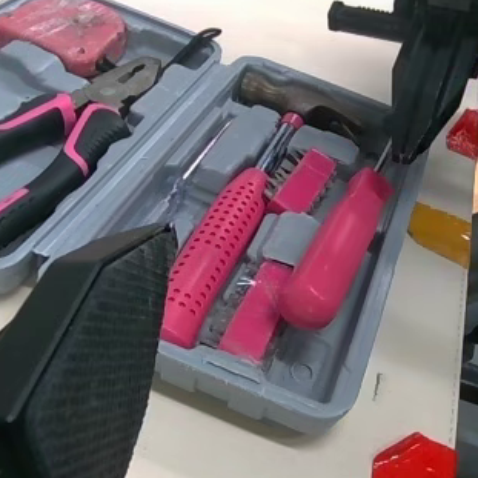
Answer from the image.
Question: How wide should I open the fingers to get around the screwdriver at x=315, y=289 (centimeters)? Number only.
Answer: 2.1

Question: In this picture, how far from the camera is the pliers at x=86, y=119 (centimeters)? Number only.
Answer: 27.5

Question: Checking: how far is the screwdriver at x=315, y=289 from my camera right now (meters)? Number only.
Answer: 0.227

